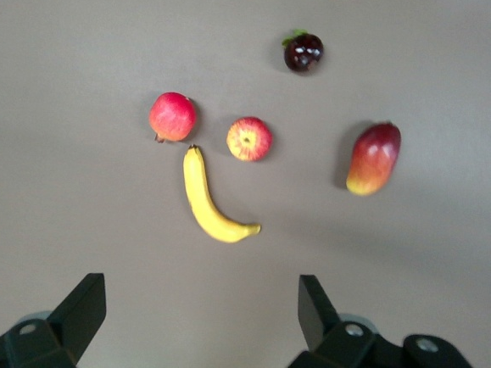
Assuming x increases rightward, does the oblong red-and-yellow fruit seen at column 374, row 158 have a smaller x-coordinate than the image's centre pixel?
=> no
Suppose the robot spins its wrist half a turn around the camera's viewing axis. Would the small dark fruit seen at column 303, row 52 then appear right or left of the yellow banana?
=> left
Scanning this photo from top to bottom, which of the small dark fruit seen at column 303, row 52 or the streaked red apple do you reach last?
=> the streaked red apple
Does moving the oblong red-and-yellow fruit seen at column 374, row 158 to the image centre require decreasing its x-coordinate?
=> yes
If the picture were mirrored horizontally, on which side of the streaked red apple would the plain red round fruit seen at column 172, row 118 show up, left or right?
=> right
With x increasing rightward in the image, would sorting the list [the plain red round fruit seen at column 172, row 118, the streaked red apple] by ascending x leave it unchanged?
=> yes
